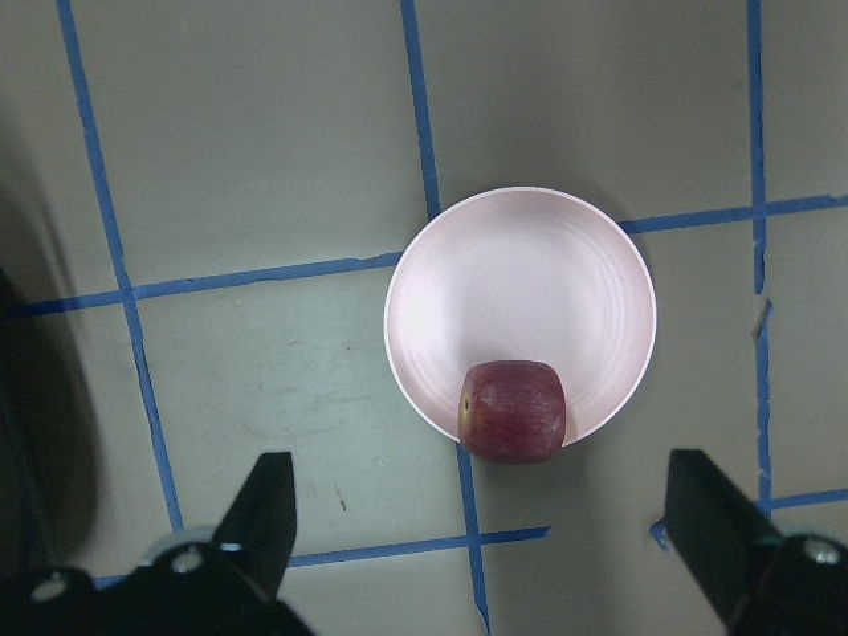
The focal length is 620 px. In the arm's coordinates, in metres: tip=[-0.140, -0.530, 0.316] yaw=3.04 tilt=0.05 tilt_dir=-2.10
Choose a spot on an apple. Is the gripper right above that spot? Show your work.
Apple: pixel (514, 410)
Going straight down, the gripper lands at: (451, 300)
Gap right in the image ≈ 0.039 m
Gap up in the image ≈ -0.062 m
Image right, in the arm's axes = (cos(yaw), sin(yaw)) = (cos(3.04), sin(3.04)) = (-0.995, 0.101)
Image up, in the arm's axes = (-sin(yaw), cos(yaw)) = (-0.101, -0.995)
Move = gap right × image right + gap up × image up = 0.039 × (-0.995, 0.101) + (-0.062) × (-0.101, -0.995) = (-0.033, 0.066) m
Goal = tip + move = (-0.140, -0.530) + (-0.033, 0.066) = (-0.173, -0.464) m
Distance to move = √((-0.033)² + 0.066²) = 0.074 m
Lined up (within 0.02 m)? 0.074 ≥ 0.02, so no
